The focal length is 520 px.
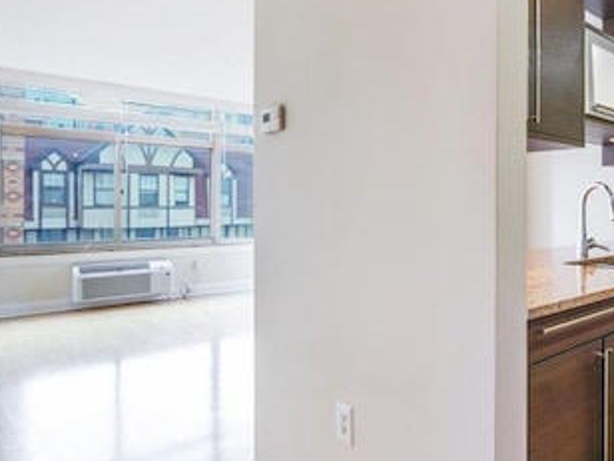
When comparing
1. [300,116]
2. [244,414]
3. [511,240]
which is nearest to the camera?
[511,240]

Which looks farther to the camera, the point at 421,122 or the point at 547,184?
the point at 547,184

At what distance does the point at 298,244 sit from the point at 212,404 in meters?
1.82

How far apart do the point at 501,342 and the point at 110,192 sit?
6663 millimetres

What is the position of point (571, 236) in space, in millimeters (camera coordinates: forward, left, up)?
(3639, -2016, -49)

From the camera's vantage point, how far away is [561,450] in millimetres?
1447

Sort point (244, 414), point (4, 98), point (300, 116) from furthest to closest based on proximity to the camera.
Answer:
point (4, 98)
point (244, 414)
point (300, 116)

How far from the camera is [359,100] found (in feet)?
5.39

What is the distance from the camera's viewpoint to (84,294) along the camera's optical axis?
6551 mm

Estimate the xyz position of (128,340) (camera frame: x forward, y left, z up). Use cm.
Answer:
(517, 151, -97)

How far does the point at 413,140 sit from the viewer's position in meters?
1.44

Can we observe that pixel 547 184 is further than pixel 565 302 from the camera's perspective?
Yes

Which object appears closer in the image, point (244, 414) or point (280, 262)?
point (280, 262)

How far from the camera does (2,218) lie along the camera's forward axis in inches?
259

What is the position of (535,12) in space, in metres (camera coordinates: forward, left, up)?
(1.61, -0.77, 0.74)

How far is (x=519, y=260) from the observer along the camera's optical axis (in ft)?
4.16

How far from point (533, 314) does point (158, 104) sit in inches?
270

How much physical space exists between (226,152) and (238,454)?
226 inches

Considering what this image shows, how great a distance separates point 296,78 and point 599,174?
8.67 ft

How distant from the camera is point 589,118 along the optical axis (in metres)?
2.01

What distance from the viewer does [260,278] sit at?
2208 millimetres

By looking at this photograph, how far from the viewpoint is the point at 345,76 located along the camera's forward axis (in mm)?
1701

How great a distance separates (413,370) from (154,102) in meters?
6.66
